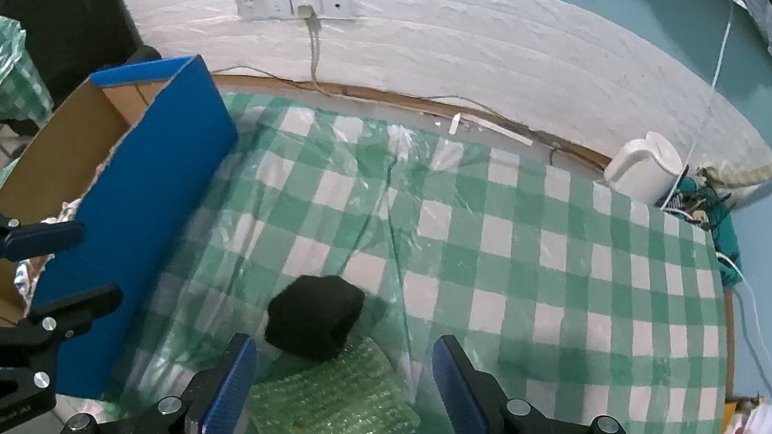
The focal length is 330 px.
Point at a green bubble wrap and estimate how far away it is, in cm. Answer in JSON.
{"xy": [338, 410], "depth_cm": 20.6}
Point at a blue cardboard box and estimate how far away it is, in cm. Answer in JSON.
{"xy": [138, 141], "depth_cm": 20.5}
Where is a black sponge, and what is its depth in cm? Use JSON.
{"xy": [311, 318], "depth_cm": 20.6}
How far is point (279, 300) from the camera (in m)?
0.22
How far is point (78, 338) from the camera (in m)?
0.19
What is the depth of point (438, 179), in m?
0.29
